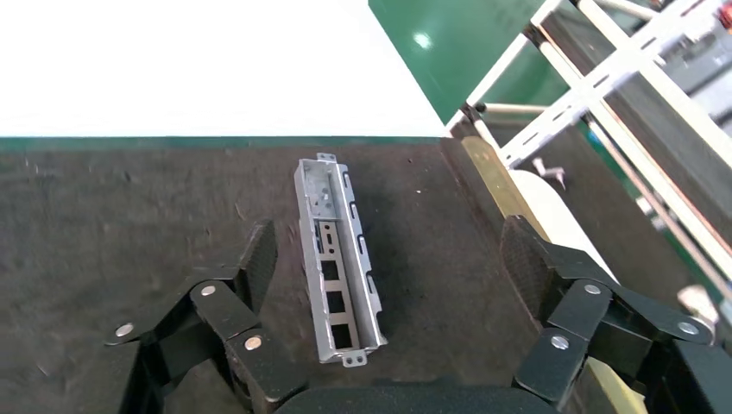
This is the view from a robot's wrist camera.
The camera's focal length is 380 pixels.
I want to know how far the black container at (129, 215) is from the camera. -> 20.3 centimetres.
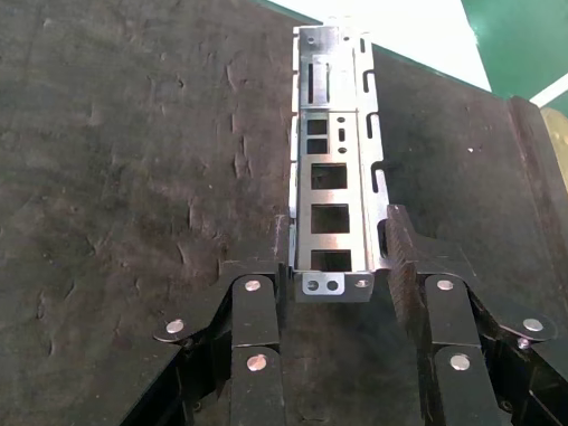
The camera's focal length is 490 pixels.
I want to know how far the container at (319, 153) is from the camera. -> 18.5 centimetres.
